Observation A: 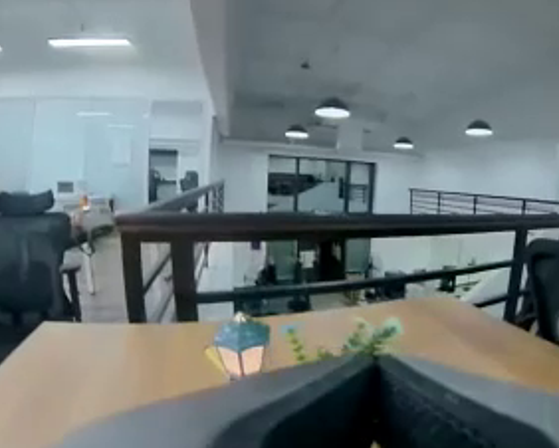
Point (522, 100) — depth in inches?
about 137.8 in
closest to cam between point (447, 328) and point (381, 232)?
point (447, 328)
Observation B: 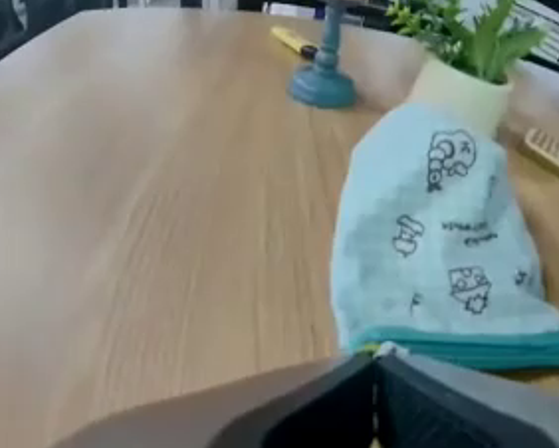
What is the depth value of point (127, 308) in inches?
about 6.2 in
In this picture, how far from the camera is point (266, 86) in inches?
about 12.7 in
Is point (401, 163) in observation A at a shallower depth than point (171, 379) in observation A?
no
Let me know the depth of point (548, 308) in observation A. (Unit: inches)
about 21.6 in
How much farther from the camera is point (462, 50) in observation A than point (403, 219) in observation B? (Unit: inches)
110.0 in
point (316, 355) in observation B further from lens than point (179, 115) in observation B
no
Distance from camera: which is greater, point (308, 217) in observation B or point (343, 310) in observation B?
point (308, 217) in observation B
